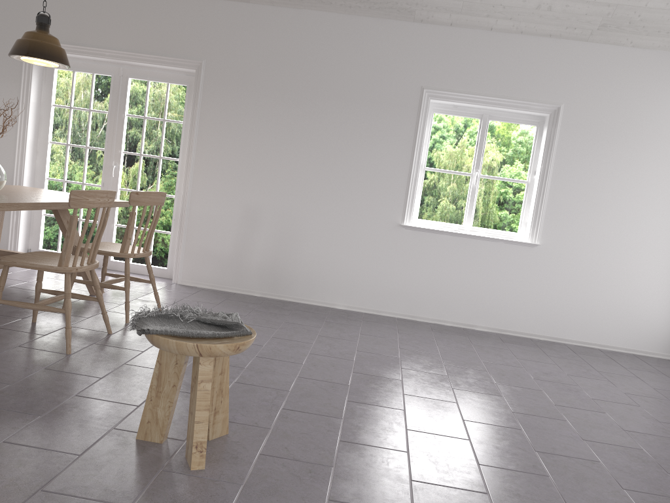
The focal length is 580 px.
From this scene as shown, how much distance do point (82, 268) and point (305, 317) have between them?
6.58 feet

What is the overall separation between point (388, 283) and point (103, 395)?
312 cm

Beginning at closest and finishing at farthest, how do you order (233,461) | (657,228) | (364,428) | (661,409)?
(233,461) < (364,428) < (661,409) < (657,228)

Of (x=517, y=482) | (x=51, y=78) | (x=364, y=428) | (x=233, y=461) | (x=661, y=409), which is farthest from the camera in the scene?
(x=51, y=78)

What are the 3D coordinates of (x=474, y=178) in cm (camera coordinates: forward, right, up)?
(537, 129, 68)

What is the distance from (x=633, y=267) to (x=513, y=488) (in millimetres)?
3523

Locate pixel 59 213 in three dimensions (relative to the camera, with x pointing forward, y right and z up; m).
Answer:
(4.31, -2.04, 0.28)

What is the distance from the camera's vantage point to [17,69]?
18.0 feet

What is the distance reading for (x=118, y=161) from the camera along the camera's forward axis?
5.67m

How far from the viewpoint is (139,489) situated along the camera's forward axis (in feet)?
6.38

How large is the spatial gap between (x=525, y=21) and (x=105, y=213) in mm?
3768

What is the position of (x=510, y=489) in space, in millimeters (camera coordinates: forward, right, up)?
(2310, 697, -947)

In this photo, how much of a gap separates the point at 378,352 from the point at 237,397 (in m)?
1.43

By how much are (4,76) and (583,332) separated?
5.89 metres

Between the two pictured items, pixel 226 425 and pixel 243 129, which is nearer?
pixel 226 425

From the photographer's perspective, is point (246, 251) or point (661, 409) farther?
point (246, 251)

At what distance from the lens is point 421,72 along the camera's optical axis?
5.16 metres

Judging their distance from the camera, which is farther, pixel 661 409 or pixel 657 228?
pixel 657 228

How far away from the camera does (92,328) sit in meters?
3.70

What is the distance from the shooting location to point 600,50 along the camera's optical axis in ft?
16.4

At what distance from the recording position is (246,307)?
4.93 m

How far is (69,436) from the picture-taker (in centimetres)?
224

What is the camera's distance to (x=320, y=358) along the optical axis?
3735mm
